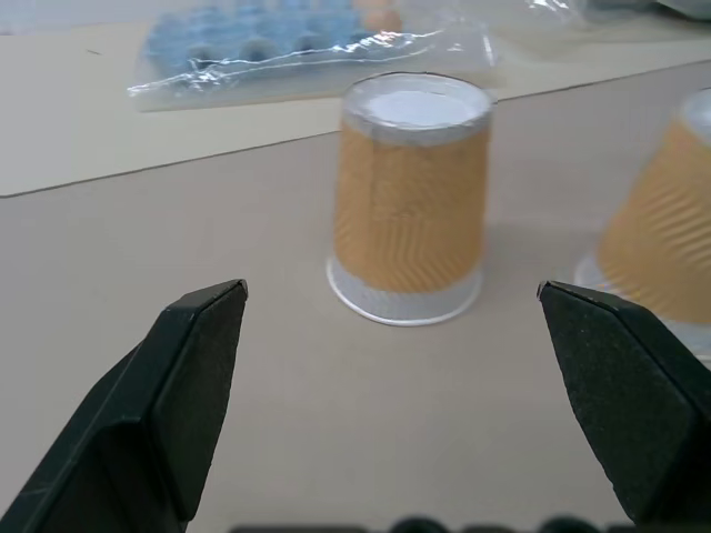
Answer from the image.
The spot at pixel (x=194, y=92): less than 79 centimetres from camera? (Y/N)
Y.

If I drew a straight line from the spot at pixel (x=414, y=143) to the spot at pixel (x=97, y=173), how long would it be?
~23.2 centimetres.

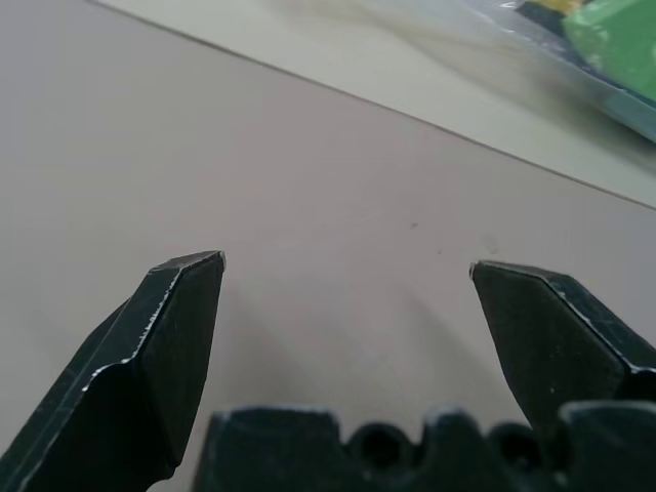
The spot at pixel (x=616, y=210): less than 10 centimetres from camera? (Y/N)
N.

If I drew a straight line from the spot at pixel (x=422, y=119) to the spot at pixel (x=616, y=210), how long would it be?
~13.3 centimetres.

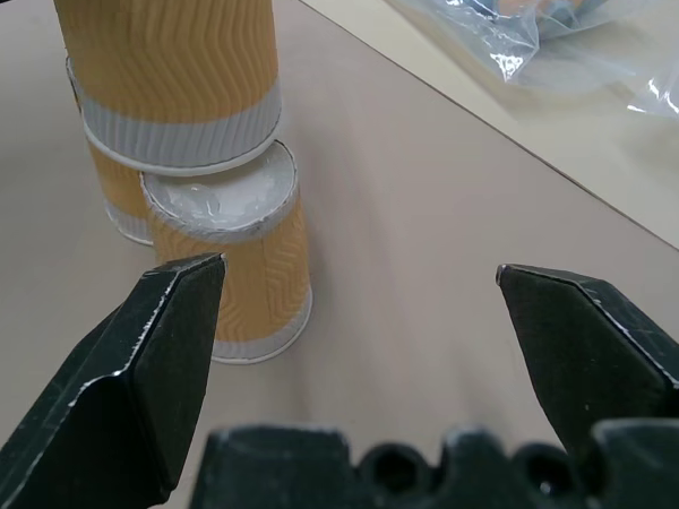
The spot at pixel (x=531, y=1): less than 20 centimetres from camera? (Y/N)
N.

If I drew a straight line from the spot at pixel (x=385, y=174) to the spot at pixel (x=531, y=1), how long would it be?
~22.7 centimetres.

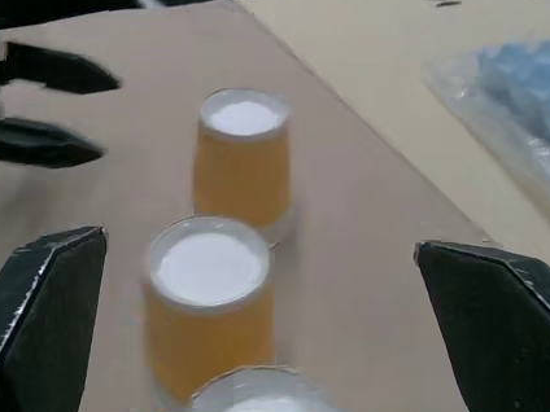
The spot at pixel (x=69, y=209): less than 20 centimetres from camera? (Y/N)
N.

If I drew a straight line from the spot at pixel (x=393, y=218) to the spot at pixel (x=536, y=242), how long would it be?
~9.4 centimetres.

